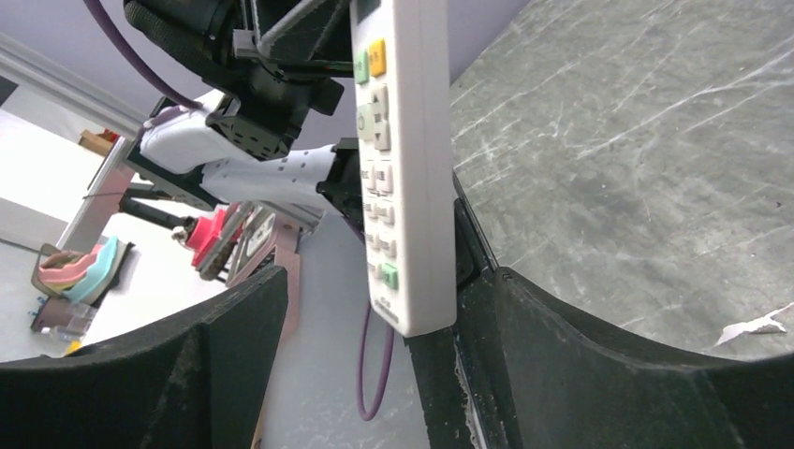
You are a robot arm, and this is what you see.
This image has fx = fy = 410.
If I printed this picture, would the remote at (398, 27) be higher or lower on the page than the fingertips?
higher
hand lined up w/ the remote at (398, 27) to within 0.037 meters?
no
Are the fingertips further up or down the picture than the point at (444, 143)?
down
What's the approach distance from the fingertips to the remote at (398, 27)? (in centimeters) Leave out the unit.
3.4
